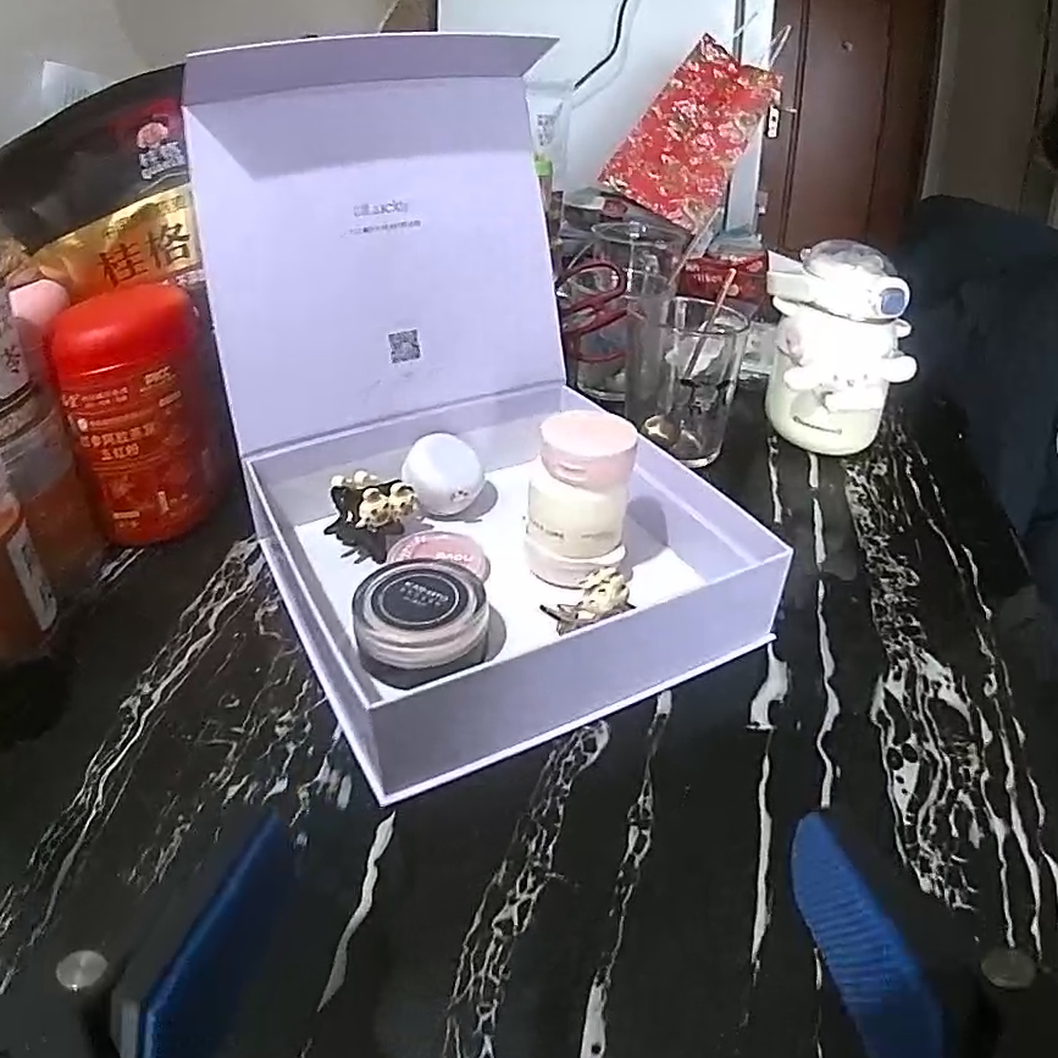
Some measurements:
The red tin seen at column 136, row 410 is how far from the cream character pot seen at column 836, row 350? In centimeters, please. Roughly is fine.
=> 47 centimeters
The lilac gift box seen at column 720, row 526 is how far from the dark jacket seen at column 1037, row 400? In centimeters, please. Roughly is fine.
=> 40 centimeters
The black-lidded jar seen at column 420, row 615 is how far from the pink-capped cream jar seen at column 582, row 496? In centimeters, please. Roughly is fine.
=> 10 centimeters
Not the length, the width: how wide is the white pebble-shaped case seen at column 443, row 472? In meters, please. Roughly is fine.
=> 0.05 meters
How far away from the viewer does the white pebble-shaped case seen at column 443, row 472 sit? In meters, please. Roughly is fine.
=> 0.44 meters
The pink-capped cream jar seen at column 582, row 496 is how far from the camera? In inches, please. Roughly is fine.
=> 15 inches
